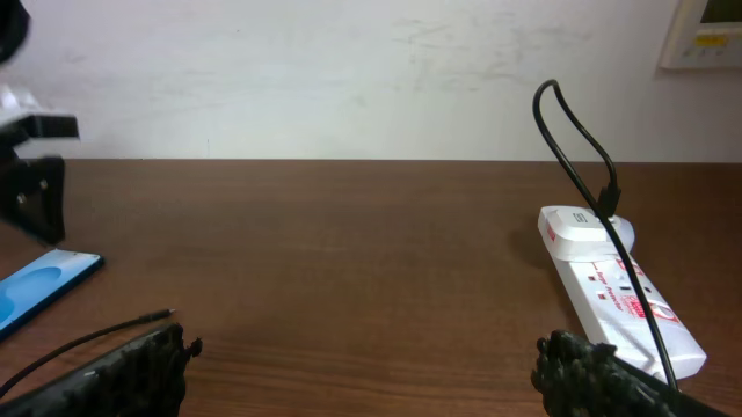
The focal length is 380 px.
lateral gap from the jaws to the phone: left: 33.2 cm
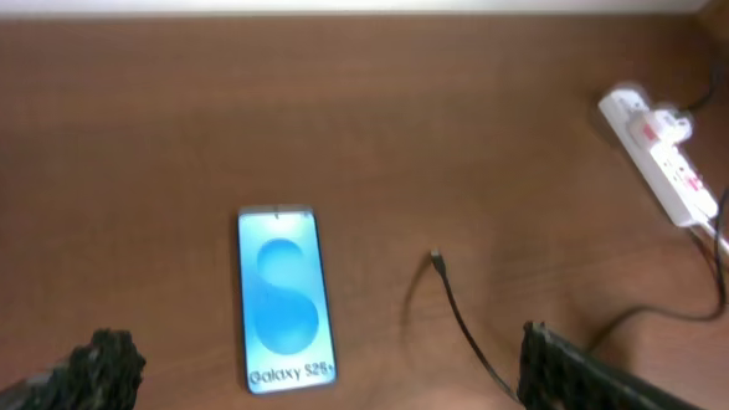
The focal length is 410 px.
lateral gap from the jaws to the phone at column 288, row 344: left: 3.6 cm
